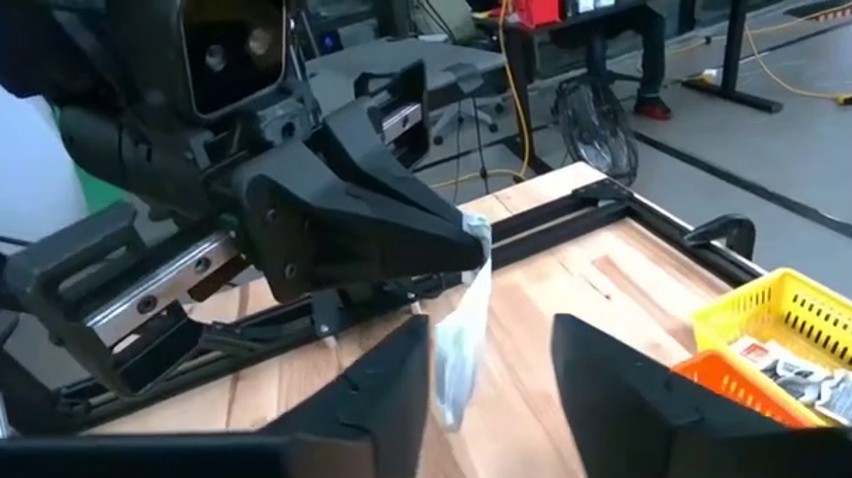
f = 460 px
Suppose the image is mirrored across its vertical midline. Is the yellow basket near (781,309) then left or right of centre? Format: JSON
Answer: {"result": "left"}
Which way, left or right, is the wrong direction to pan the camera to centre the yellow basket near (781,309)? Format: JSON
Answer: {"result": "left"}
